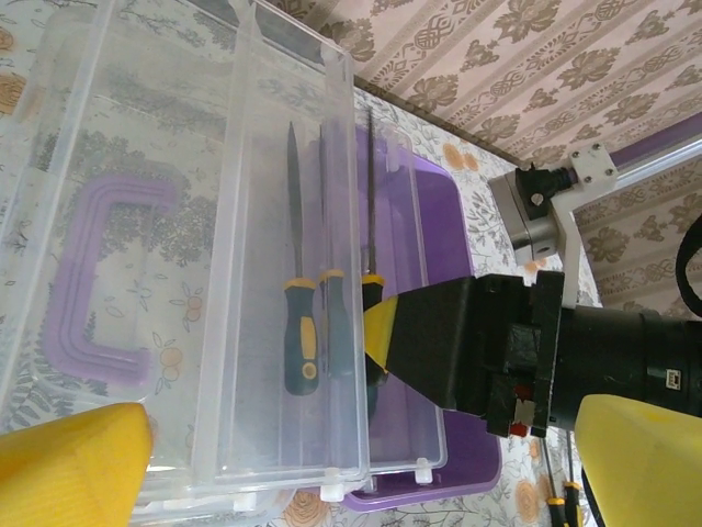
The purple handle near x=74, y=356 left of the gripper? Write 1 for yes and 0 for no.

1

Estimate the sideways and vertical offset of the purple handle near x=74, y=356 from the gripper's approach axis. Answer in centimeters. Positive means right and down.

-15.4, 7.3

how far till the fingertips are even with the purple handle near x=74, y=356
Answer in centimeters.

11.4

